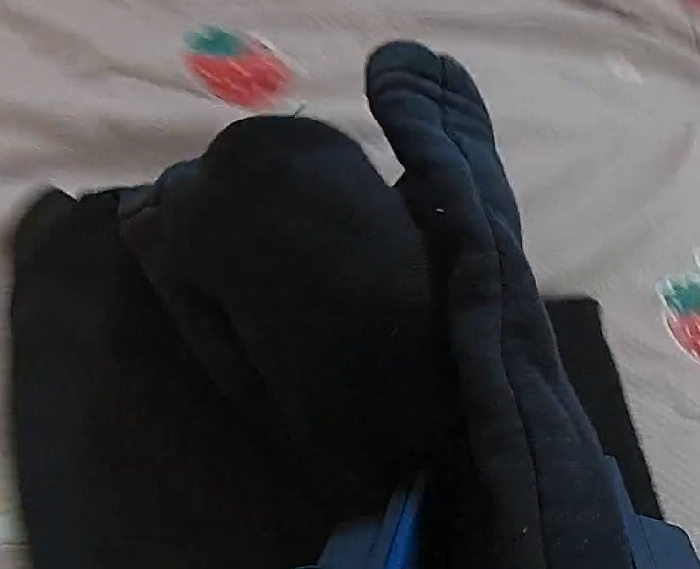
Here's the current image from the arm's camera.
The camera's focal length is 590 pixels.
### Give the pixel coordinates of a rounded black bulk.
<278, 260>

